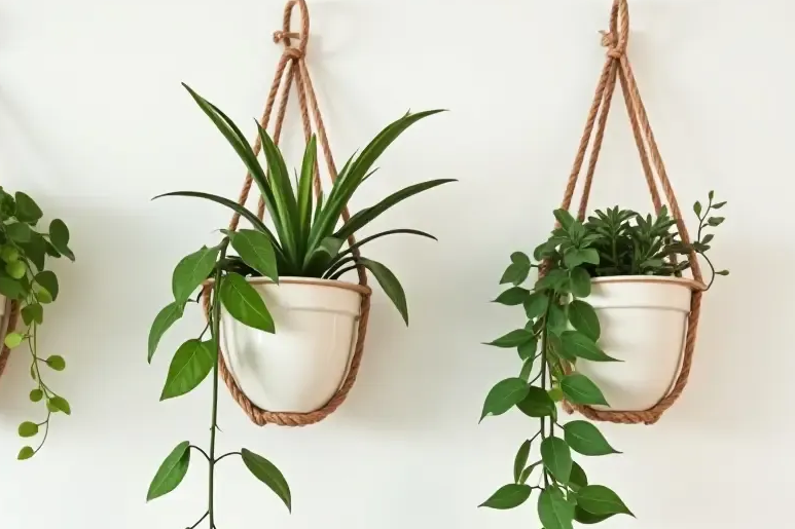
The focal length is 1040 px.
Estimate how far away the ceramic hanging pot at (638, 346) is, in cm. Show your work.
Opposite edges: (634, 276), (634, 411)
True size ~ 14.9 cm
Size in the image = 411 - 276 = 135 px
Depth = focal length * true size / size in the image = 1040 * 14.9 / 135 = 114.8 cm
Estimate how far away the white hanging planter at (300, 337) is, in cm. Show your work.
Opposite edges: (220, 343), (354, 343)
True size ~ 14.1 cm
Size in the image = 354 - 220 = 134 px
Depth = focal length * true size / size in the image = 1040 * 14.1 / 134 = 109.4 cm
